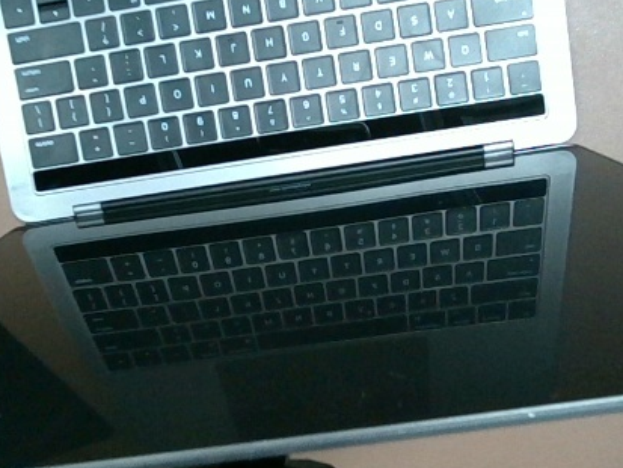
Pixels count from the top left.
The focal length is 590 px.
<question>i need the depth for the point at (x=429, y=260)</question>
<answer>It's 19.1 centimeters away.</answer>
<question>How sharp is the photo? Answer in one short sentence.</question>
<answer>The photo is a little soft and grainy, but many of the key labels can still be read.</answer>
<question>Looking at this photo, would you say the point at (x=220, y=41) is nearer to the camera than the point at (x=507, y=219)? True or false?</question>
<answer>False.</answer>
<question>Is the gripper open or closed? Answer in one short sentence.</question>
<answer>It can't be determined, because the gripper's fingers can't be clearly seen in the photo.</answer>
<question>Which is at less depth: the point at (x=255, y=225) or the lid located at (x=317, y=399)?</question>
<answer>The lid located at (x=317, y=399).</answer>
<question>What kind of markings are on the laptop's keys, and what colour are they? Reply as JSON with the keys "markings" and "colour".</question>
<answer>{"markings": "letters, numbers and symbols", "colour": "white"}</answer>
